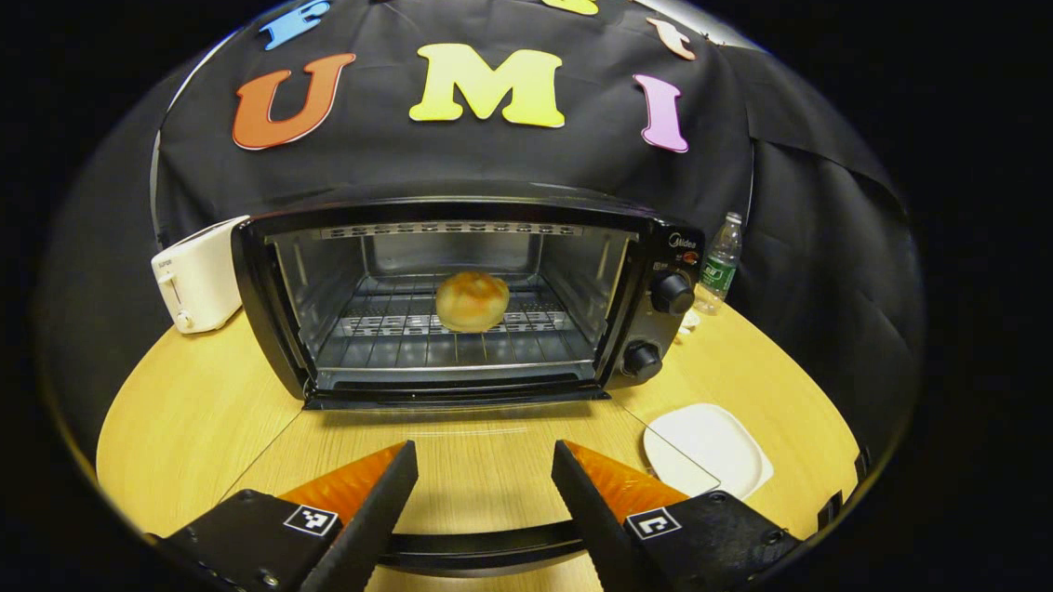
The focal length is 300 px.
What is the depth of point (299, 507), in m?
0.064
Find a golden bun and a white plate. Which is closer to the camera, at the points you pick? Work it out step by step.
Golden bun: at (473, 294), depth ≈ 24.7 cm
White plate: at (705, 452), depth ≈ 19.9 cm
Comparison: 19.9 < 24.7
Closer: white plate
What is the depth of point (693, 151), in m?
0.504
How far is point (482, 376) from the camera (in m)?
0.246
